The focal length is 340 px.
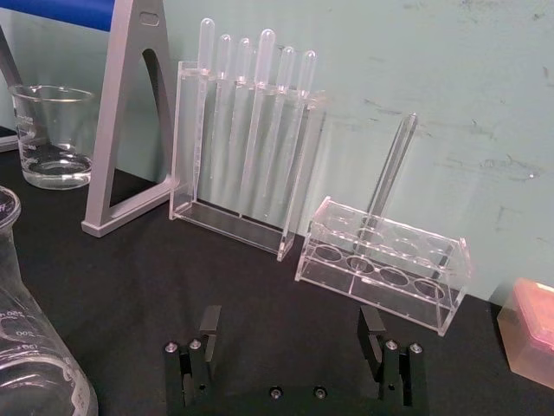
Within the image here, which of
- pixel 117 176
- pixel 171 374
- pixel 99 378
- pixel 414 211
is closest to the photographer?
pixel 171 374

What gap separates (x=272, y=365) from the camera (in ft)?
0.860

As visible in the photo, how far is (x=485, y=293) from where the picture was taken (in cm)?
38.8

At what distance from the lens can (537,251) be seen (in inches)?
13.88

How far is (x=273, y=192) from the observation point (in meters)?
0.442

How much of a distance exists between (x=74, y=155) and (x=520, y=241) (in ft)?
1.770

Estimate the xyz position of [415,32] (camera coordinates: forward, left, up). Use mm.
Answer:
(326, -136, 169)

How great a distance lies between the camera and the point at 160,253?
1.187 ft

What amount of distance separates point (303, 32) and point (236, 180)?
195mm

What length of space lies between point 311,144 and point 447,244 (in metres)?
0.190

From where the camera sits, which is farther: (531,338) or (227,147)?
(227,147)

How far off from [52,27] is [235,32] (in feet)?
0.989

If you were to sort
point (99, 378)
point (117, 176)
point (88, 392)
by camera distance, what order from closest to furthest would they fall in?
point (88, 392), point (99, 378), point (117, 176)

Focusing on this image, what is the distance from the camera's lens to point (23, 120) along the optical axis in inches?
15.76

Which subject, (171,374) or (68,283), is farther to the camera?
(68,283)

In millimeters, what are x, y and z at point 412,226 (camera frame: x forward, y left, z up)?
(394, -160, -21)

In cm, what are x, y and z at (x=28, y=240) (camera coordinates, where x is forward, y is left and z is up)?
(34.2, 25.0, -3.3)

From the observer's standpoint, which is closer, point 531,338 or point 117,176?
point 531,338

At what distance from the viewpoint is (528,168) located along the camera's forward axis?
0.330 m

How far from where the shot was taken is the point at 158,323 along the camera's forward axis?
27.9cm

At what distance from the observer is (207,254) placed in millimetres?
377

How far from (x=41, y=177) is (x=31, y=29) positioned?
0.820 feet

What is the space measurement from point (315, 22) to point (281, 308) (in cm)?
29.5
